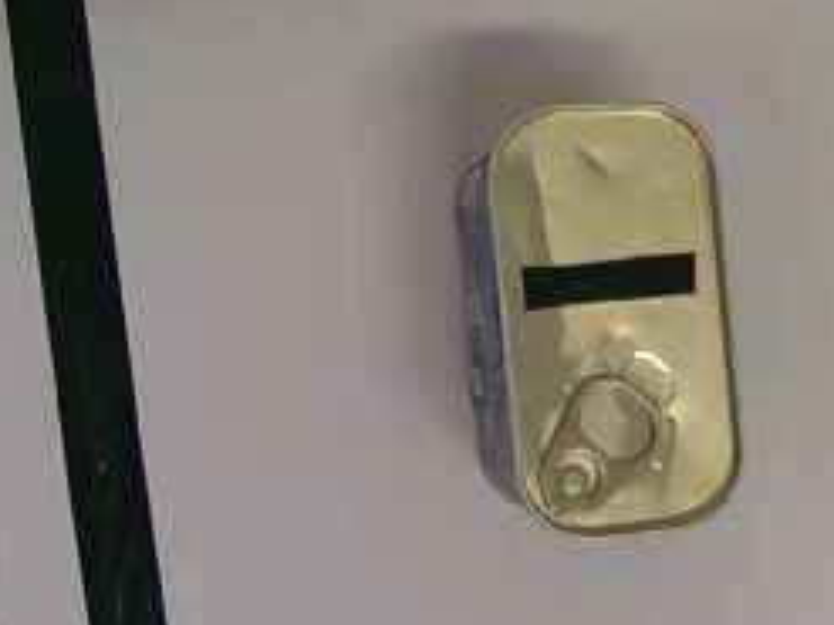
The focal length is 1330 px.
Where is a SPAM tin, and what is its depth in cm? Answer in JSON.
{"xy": [612, 231], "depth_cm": 31.3}
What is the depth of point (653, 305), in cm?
31.6
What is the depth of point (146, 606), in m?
0.323
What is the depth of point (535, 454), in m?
0.306
